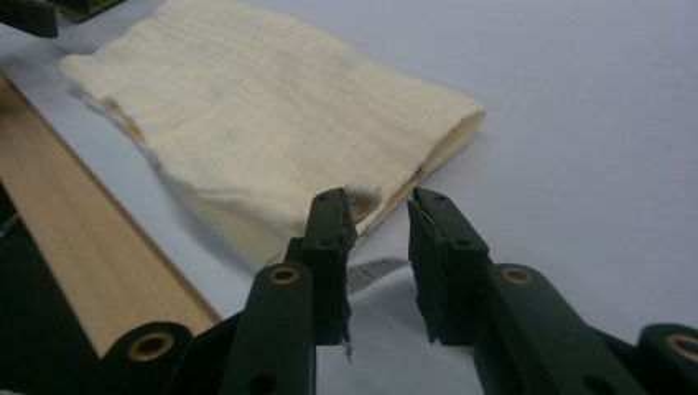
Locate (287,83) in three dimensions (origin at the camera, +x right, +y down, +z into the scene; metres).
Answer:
(-0.040, -0.075, 0.234)

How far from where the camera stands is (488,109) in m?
0.194

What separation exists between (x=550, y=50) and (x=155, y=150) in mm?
244

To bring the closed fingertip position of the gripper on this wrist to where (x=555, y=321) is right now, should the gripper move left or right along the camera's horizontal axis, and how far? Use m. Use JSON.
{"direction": "right", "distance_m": 0.024}

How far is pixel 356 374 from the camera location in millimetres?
134

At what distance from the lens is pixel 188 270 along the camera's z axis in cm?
17.1

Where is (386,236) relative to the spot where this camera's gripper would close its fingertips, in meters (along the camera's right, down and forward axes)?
(0.008, 0.011, 0.052)

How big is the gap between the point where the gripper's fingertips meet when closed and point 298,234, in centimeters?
4.4

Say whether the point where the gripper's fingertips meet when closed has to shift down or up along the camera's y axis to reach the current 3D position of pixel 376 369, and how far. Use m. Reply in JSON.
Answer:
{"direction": "down", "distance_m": 0.058}

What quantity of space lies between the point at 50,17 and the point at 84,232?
160mm

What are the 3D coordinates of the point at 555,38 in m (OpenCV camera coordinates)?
(0.128, -0.098, 0.220)

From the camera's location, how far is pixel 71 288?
0.609 ft

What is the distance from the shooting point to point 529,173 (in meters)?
0.166

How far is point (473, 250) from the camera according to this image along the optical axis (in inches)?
2.85

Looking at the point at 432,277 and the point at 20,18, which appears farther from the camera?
the point at 20,18

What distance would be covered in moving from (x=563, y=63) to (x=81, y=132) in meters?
0.319

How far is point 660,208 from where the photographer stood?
14.6cm

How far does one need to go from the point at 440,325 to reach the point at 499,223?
0.090 m

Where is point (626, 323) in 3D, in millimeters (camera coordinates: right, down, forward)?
(97, 44, 124)

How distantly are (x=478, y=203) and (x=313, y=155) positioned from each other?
0.085m

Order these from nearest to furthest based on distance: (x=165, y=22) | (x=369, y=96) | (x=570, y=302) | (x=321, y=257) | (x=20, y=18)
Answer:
(x=321, y=257)
(x=570, y=302)
(x=369, y=96)
(x=20, y=18)
(x=165, y=22)

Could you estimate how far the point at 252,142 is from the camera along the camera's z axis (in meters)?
0.204

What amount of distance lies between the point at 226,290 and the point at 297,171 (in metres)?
0.066

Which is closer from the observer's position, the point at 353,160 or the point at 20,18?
the point at 353,160

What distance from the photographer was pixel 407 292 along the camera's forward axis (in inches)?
5.79

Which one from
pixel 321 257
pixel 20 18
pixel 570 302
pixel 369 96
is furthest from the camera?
pixel 20 18
